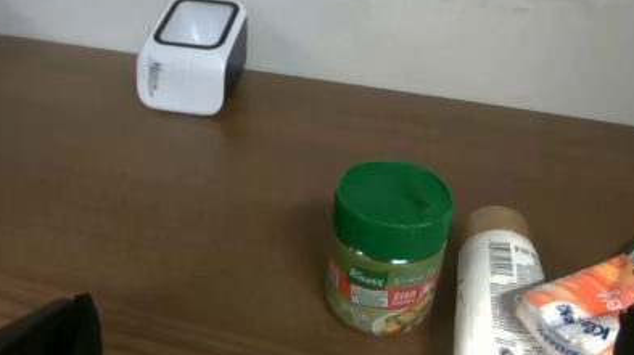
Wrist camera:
Operator: Along the approach direction, how far is the green-lidded jar at (393, 198) past the fingertips?
Robot: 17.6 centimeters
Operator: You're trying to reach the green-lidded jar at (393, 198). Move left or right?
Robot: right
